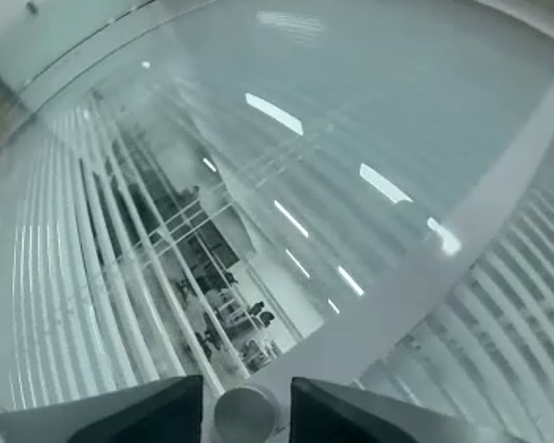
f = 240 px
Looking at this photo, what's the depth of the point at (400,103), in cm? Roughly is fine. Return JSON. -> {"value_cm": 26}
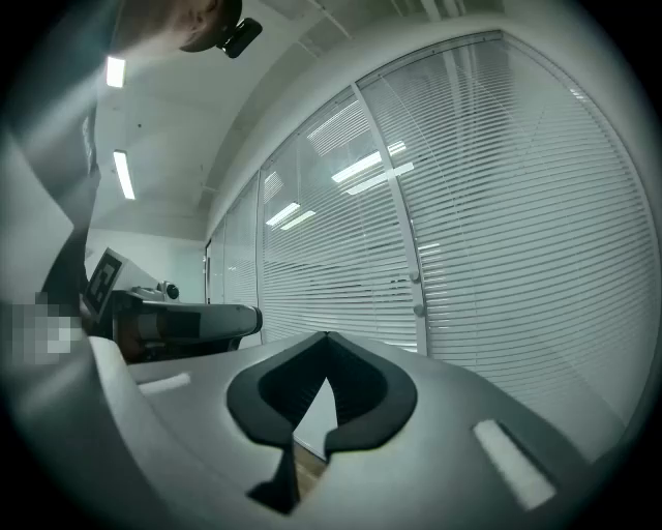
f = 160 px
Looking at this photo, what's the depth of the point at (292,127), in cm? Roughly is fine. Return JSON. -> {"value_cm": 106}
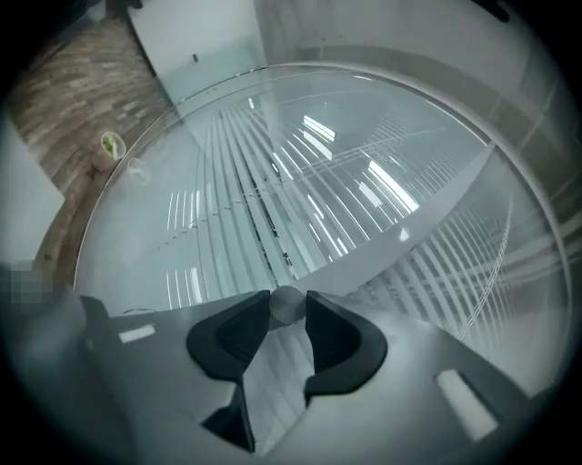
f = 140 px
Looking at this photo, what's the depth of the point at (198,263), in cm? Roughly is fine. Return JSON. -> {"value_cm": 17}
